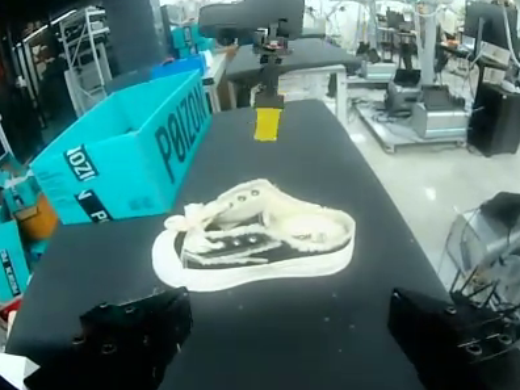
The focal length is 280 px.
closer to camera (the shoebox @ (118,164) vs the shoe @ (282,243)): shoe
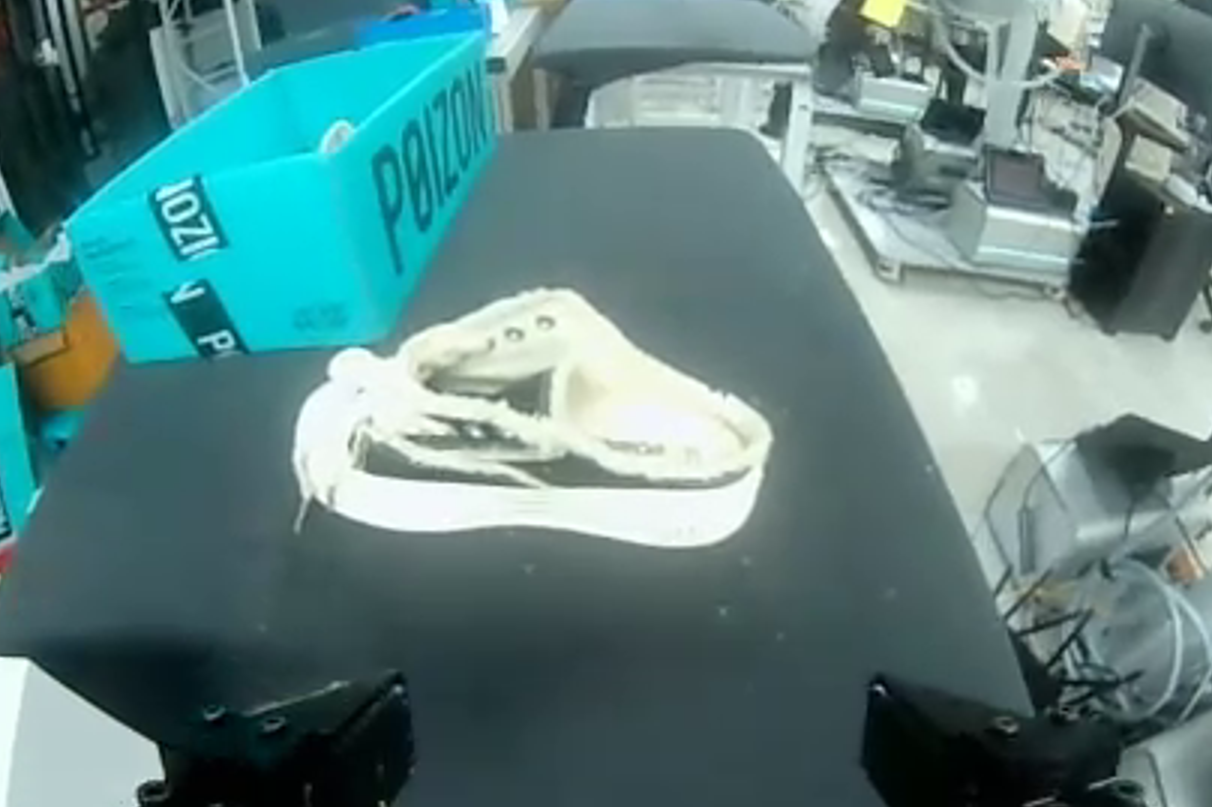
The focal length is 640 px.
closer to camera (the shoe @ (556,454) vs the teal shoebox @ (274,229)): shoe
